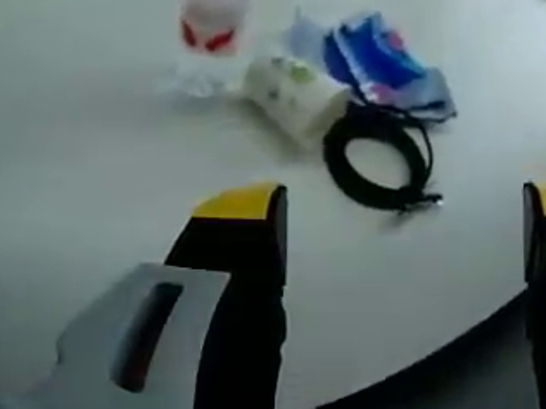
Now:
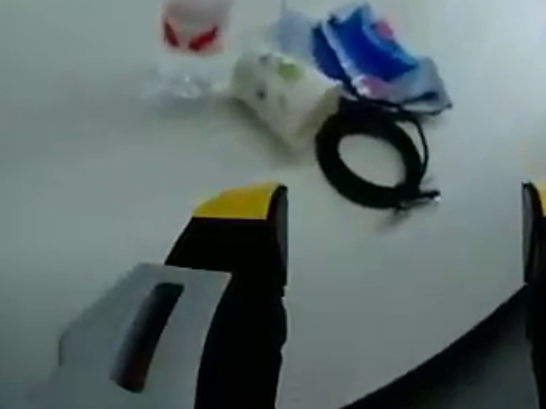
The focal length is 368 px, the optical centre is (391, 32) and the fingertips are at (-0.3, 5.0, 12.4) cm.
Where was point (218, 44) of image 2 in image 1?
[233, 46]
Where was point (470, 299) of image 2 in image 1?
[469, 300]
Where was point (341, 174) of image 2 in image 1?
[348, 175]
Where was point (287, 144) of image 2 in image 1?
[296, 142]
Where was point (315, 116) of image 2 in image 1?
[324, 119]
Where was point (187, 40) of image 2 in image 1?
[204, 41]
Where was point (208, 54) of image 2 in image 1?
[223, 55]
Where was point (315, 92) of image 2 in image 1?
[324, 95]
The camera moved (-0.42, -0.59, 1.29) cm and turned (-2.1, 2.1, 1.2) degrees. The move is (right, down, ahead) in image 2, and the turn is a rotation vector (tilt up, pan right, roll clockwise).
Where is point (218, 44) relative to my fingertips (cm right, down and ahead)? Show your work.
In image 1: (233, 46)
Lens distortion: too large to triangulate
Depth ≈ 26.4 cm
Right of the camera ≈ -13.5 cm
Down from the camera ≈ 0.9 cm
Offset = (right, down, depth) - fingertips = (-13.5, 0.9, 26.4) - (-0.3, 5.0, 12.4) = (-13.2, -4.1, 14.0) cm
Would the fingertips close on that exact spot? no
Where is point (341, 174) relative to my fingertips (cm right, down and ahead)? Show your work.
In image 1: (348, 175)
Lens distortion: small
Corrected for the turn = (348, 175) rotated by (2.1, -2.1, -1.2) degrees = (338, 161)
Shift in y = 161 - 174 = -13 px
Pixels from centre = 161 - 32 = 129 px
Depth = (focal length * move down - pixels from centre * move ahead) / shift = (368 * (-0.59) - 129 * 1.29) / (-13) = (-217.12 - 166.41) / (-13) = -383.53 / (-13) = 29.5 cm
Right of the camera ≈ -4.3 cm
Down from the camera ≈ 12.1 cm
Offset = (right, down, depth) - fingertips = (-4.3, 12.1, 29.5) - (-0.3, 5.0, 12.4) = (-4.0, 7.1, 17.1) cm
Would the fingertips close on that exact spot? no
